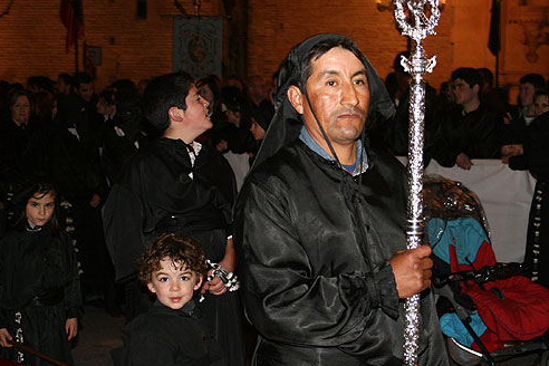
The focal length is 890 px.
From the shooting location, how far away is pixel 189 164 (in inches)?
204

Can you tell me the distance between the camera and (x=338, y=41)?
3232 millimetres

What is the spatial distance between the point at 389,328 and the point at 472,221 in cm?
429

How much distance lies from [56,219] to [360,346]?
3.53m

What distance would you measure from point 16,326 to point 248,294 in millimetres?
3311

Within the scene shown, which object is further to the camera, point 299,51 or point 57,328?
point 57,328

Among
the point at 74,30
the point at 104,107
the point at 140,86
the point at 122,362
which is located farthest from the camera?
the point at 74,30

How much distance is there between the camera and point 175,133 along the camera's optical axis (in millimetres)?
5216

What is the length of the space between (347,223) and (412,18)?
76cm

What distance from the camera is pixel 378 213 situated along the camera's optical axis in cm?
324

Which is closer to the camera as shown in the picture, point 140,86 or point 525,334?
point 525,334

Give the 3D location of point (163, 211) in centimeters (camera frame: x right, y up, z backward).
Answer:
(-63, -16, -507)

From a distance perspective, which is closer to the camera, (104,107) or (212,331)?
(212,331)

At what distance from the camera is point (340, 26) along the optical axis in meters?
27.4

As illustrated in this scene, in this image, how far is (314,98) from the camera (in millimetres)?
3222

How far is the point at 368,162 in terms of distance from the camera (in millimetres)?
3411

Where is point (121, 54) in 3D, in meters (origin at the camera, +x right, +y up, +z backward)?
(-5.07, 4.26, -29.75)

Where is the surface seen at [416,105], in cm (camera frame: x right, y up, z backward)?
(48, 26, -301)

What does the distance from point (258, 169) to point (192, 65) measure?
41.8ft

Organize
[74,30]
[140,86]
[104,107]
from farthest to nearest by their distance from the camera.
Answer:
[74,30] > [140,86] > [104,107]

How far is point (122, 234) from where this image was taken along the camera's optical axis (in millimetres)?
4964

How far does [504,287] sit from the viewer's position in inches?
280

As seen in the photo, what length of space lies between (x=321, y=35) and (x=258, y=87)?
400 inches
